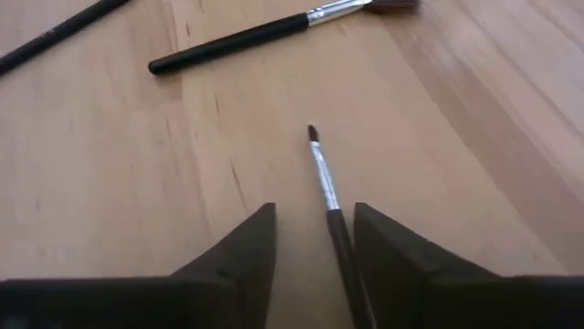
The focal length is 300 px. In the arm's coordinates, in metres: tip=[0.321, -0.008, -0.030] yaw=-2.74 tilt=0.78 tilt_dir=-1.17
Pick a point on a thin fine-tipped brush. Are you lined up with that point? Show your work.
Thin fine-tipped brush: at (321, 169)
Where the gripper would land if it went straight down: (317, 216)
Gap right in the image ≈ 0.000 m
Gap up in the image ≈ 0.012 m
Image right, in the arm's axes = (cos(yaw), sin(yaw)) = (cos(-2.74), sin(-2.74)) = (-0.920, -0.391)
Image up, in the arm's axes = (-sin(yaw), cos(yaw)) = (0.391, -0.920)
Move = gap right · image right + gap up · image up = 0.000 · (-0.920, -0.391) + 0.012 · (0.391, -0.920) = (0.005, -0.011) m
Goal = tip + move = (0.321, -0.008) + (0.005, -0.011) = (0.326, -0.019) m
Length of the move = √(0.005² + (-0.011)²) = 0.012 m
Lined up (within 0.02 m)? 0.012 < 0.02, so yes
